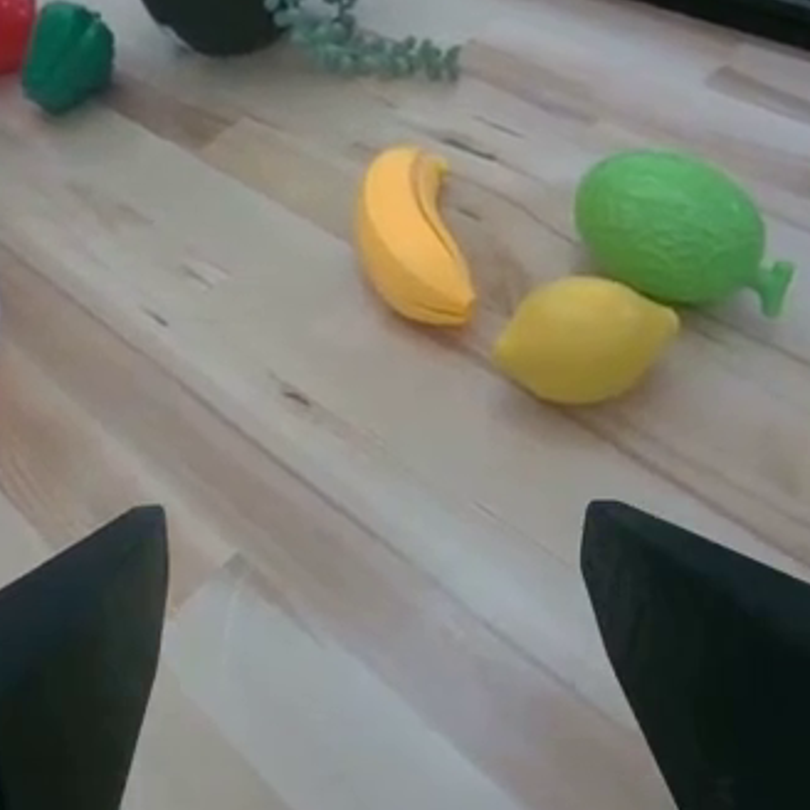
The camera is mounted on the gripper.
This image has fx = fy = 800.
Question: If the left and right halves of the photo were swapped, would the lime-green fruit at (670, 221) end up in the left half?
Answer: yes

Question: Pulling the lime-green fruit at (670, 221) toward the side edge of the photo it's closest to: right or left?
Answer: right

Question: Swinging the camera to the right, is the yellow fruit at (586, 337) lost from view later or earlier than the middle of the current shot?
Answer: later

